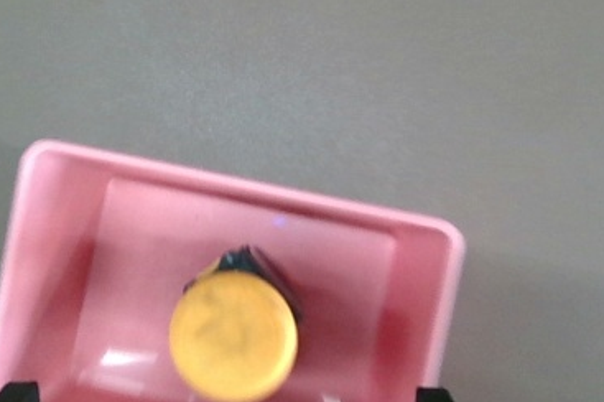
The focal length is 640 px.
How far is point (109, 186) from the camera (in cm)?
27.0
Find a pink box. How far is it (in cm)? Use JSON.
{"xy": [40, 267], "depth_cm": 22.0}
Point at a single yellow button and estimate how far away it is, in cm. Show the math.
Location: (232, 341)
Endpoints: (193, 281), (278, 386)
Apparent size = √((278 − 193)² + (386 − 281)²) = 135 px
Real size ≈ 4.0 cm
Distance from the camera = focal length × real size ÷ apparent size = 640 × 4.0 ÷ 135 = 19.0 cm
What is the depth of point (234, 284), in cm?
18.9
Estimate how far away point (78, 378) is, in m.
0.270
